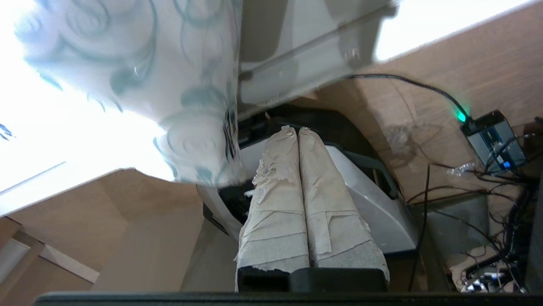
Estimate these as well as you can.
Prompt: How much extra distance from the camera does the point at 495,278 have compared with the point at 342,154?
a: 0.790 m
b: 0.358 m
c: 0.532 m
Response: b: 0.358 m

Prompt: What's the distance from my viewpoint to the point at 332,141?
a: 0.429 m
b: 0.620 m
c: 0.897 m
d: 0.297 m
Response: b: 0.620 m

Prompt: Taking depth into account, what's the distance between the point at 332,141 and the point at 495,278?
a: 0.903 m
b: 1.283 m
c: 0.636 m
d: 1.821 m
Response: a: 0.903 m

